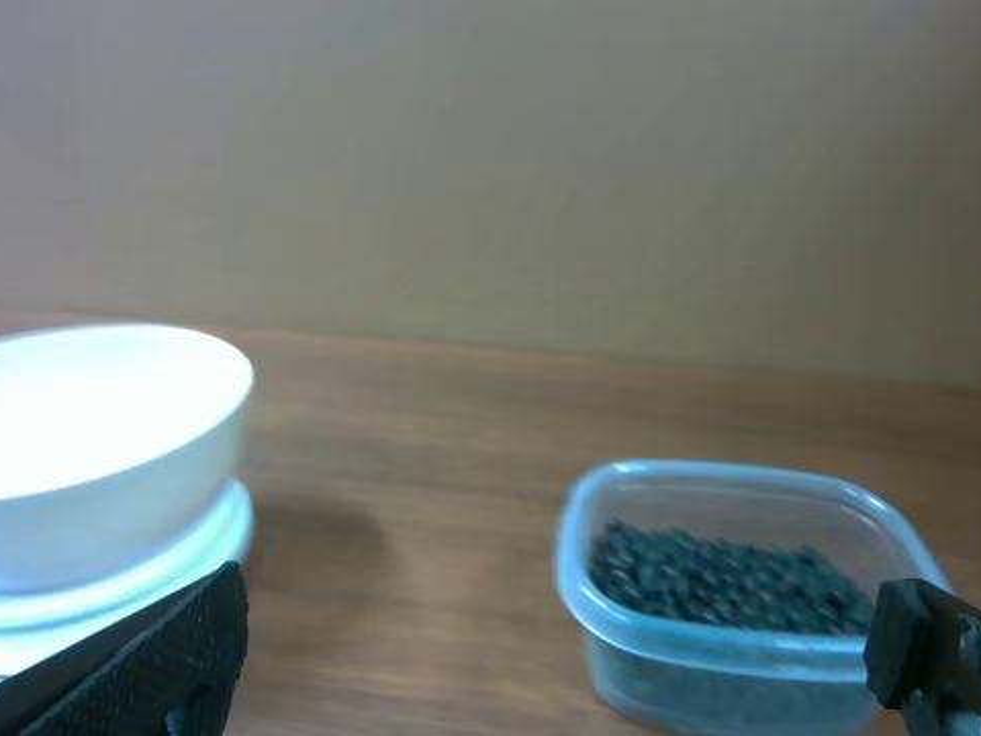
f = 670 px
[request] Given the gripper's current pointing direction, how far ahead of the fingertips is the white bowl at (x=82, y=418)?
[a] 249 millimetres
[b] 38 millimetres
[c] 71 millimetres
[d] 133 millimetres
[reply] a
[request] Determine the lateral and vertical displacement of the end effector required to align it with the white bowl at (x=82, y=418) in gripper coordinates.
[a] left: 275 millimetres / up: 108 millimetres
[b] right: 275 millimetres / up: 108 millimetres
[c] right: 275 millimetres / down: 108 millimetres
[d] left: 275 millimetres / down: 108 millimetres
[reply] d
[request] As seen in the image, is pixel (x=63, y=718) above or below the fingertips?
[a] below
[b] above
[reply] a
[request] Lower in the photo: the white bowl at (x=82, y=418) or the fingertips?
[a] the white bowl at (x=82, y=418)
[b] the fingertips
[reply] b
